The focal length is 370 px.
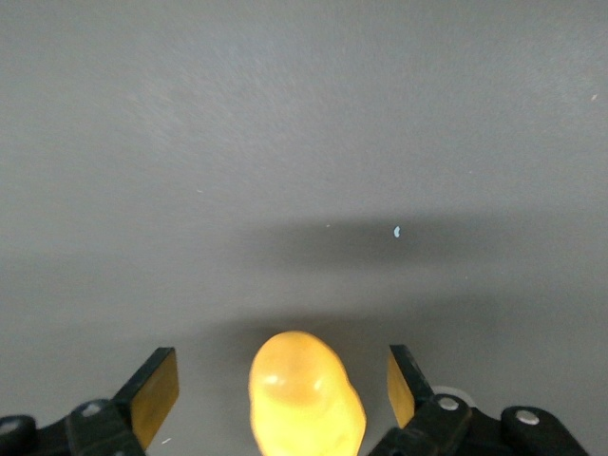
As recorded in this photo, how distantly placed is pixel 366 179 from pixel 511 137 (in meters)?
0.094

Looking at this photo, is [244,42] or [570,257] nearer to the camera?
[244,42]

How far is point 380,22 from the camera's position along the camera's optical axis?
0.217 metres

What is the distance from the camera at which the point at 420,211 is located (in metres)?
0.236

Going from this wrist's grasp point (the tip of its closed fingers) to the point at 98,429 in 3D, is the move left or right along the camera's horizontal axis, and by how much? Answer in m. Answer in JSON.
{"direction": "left", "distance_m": 0.044}

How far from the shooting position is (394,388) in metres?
0.139

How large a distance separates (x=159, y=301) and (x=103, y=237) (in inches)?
2.20

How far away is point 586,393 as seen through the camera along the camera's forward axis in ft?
0.839

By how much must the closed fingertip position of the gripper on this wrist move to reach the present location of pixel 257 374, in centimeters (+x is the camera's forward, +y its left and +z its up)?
(5.1, 1.8, -2.2)

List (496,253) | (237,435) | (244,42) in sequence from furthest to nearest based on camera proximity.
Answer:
(237,435), (496,253), (244,42)

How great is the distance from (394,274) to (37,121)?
0.246 metres

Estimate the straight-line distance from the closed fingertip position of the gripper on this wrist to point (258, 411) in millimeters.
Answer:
68

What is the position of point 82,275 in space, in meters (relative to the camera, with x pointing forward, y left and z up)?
(0.244, 0.150, -0.029)

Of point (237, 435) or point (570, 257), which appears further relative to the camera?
point (237, 435)

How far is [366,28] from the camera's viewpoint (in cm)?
21.8

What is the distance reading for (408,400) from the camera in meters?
0.120

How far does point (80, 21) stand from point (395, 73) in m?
0.192

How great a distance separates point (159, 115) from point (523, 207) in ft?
0.780

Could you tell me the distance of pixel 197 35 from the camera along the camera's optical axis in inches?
8.63

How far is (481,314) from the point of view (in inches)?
9.72

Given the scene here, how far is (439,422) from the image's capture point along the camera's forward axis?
97 mm

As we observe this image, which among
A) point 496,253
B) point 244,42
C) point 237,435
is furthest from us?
point 237,435

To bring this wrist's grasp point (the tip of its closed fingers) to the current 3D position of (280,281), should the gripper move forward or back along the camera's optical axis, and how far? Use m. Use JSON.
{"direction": "forward", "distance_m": 0.080}

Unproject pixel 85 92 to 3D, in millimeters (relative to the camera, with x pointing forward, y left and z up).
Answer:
(225, 136, 86)

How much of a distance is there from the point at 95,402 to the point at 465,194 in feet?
0.718

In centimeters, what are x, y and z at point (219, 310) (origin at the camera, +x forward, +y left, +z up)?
(24.8, 5.9, -5.3)

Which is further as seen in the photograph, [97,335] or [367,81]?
[97,335]
